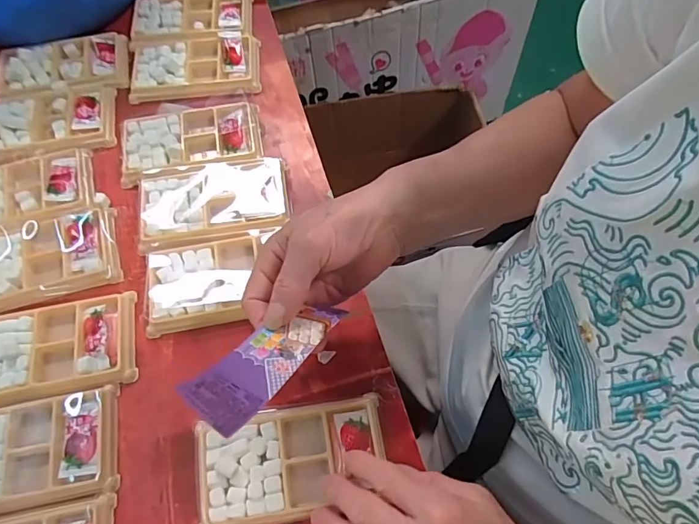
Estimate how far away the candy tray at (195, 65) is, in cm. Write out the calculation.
Edges: (131, 74), (259, 63)
Real size ≈ 14.0 cm
Size in pixels = √((259 − 131)² + (74 − 63)²) = 128 px
Focal length ≈ 460 px
Depth = focal length × real size ÷ size in pixels = 460 × 14.0 ÷ 128 = 50.3 cm
